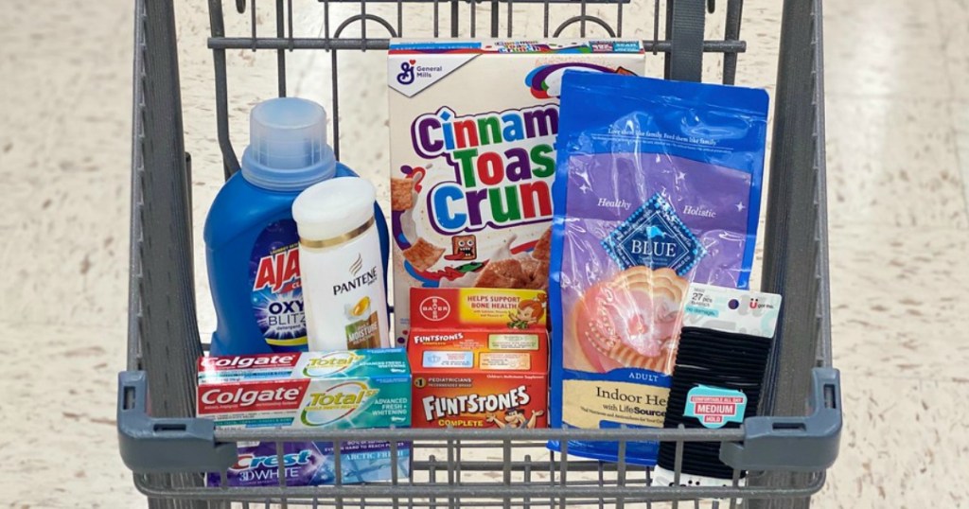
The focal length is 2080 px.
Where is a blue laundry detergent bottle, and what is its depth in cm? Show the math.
Position in the image: (269, 230)
Edges: (243, 354), (295, 98)
Size in pixels = √((295 − 243)² + (354 − 98)²) = 261 px
Actual size ≈ 21.2 cm
Depth = focal length × actual size / size in pixels = 2080 × 21.2 / 261 = 169.0 cm
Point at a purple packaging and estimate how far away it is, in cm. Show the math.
Position in the image: (642, 239)
Edges: (590, 455), (682, 82)
Size in pixels = √((682 − 590)² + (455 − 82)²) = 384 px
Actual size ≈ 31.1 cm
Depth = focal length × actual size / size in pixels = 2080 × 31.1 / 384 = 168.5 cm
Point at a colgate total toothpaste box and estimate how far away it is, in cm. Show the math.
Position in the image: (308, 407)
Edges: (198, 407), (409, 415)
Size in pixels = √((409 − 198)² + (415 − 407)²) = 211 px
Actual size ≈ 16.2 cm
Depth = focal length × actual size / size in pixels = 2080 × 16.2 / 211 = 159.7 cm
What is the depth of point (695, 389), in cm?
160.4
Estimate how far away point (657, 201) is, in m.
1.681
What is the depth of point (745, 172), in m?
1.680
